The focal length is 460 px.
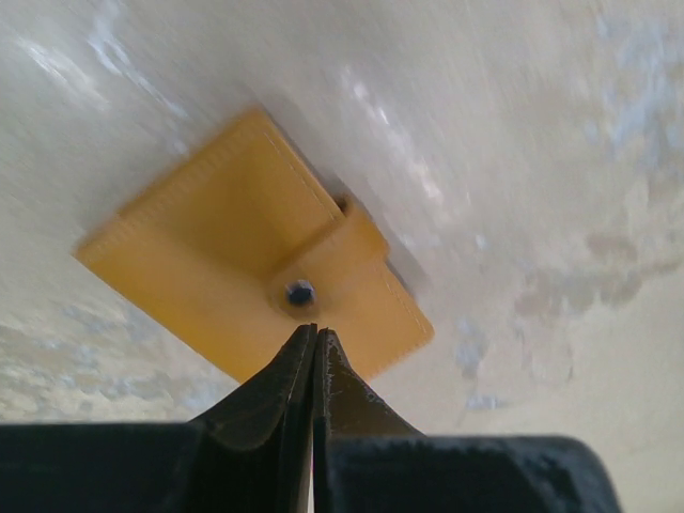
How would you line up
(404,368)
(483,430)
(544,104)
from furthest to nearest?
(483,430) → (404,368) → (544,104)

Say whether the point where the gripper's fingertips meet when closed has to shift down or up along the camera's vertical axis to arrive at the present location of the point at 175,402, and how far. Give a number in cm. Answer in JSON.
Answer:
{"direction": "down", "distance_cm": 3.8}

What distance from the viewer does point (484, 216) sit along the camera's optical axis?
0.560 feet

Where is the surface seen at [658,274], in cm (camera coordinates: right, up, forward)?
(13.9, -0.8, 20.0)

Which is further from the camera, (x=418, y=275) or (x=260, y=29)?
(x=418, y=275)

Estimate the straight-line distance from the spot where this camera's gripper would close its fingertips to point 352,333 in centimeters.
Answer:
2.3

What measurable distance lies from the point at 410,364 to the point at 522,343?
0.05m

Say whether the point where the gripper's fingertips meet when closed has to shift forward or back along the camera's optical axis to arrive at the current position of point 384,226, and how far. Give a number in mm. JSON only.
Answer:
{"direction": "forward", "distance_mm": 19}

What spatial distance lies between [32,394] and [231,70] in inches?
6.11

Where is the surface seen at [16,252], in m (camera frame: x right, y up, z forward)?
(-0.109, 0.001, 0.152)

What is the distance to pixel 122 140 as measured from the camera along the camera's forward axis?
138 mm

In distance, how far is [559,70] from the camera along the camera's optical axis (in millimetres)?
145

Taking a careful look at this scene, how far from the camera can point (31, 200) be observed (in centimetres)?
14.4

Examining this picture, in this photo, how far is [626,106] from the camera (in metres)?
0.15

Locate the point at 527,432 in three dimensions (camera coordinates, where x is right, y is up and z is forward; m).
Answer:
(0.102, -0.097, 0.251)

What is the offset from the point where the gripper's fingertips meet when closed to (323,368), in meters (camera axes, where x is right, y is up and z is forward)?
(0.004, 0.000, -0.044)

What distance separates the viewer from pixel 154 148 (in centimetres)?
14.0

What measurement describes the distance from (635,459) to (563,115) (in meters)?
0.24

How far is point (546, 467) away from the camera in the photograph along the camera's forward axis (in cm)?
3.1

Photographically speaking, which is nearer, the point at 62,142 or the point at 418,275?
the point at 62,142

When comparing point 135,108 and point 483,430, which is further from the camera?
point 483,430

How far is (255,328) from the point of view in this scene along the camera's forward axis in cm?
16.1

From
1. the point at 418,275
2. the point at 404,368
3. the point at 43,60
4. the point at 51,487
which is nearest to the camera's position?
the point at 51,487

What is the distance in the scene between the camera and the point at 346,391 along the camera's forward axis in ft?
0.30

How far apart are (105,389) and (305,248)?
0.11 m

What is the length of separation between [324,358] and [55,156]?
102 mm

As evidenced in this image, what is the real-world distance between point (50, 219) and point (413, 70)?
0.409ft
